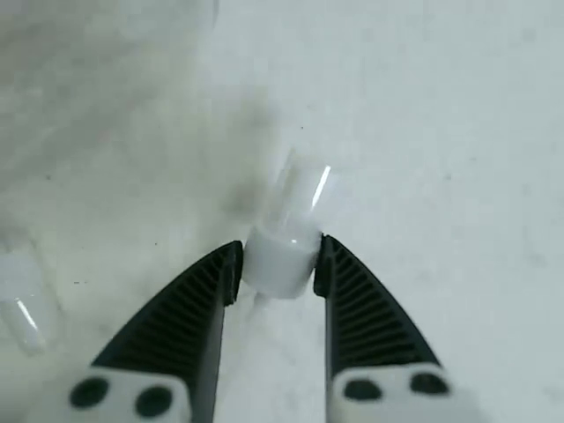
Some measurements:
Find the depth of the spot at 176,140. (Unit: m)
Approximately 0.149 m
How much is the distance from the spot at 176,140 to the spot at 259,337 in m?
Approximately 0.093 m
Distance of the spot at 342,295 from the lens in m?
Approximately 0.109 m
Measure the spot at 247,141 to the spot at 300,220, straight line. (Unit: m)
Approximately 0.038 m
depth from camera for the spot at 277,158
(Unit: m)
Approximately 0.153 m
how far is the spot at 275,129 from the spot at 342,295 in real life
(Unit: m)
Approximately 0.071 m
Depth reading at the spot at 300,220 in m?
Approximately 0.136 m
